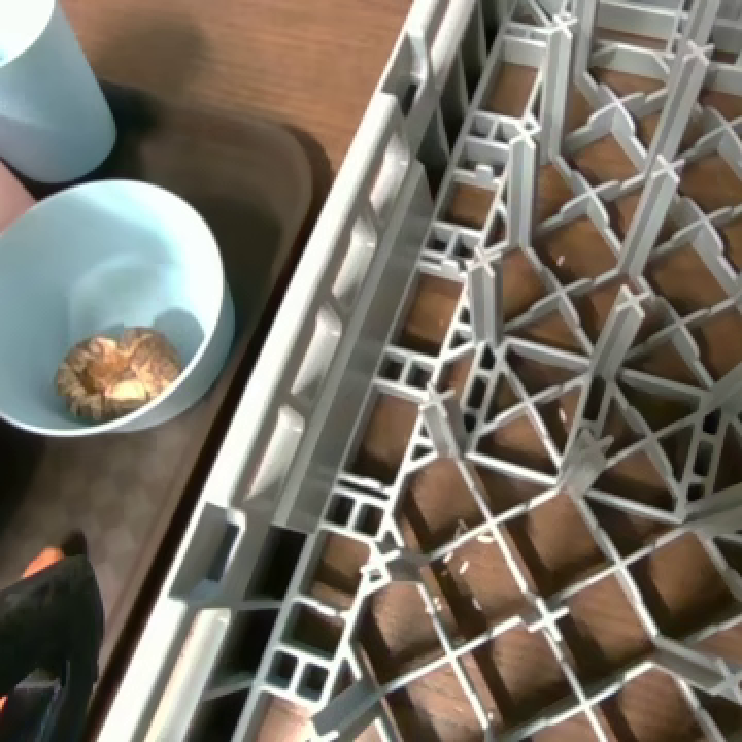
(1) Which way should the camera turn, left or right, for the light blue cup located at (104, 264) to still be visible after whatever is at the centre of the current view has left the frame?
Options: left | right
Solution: left
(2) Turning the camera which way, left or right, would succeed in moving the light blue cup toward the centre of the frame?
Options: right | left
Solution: left
